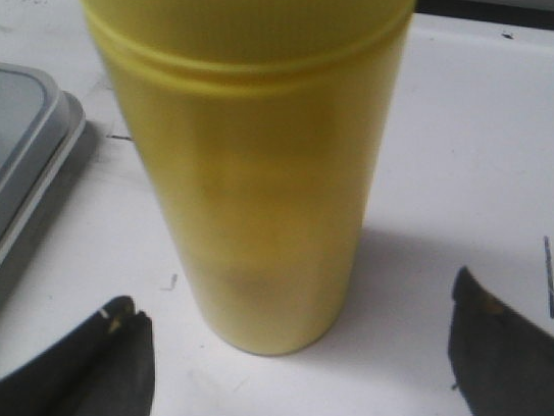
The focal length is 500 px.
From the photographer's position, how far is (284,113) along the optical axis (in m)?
0.09

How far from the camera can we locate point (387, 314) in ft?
0.67

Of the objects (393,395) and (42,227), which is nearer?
(393,395)

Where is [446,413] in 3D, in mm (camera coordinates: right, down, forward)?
(61, 73, 183)

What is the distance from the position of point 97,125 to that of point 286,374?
15.8cm

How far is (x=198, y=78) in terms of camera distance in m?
0.08

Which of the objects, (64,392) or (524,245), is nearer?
(64,392)

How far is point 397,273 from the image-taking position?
213mm

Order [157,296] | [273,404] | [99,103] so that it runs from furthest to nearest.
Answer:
1. [99,103]
2. [157,296]
3. [273,404]

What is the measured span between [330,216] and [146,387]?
0.187ft

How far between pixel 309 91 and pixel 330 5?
1.5 cm

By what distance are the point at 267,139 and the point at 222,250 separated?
4.7cm

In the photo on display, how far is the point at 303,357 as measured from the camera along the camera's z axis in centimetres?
19.4

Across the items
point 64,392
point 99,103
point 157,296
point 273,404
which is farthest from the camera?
point 99,103

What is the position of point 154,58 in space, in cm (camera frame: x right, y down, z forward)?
(-1.9, -2.4, 8.0)

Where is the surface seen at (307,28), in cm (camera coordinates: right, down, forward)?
(0.5, -2.7, 7.6)

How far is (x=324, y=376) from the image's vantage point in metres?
0.19

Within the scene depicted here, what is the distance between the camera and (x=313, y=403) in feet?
0.61

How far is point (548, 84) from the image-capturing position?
0.28 meters

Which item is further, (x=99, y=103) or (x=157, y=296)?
(x=99, y=103)

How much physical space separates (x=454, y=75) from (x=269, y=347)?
187 mm

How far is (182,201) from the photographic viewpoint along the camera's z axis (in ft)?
0.38

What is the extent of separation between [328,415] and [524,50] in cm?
23.4
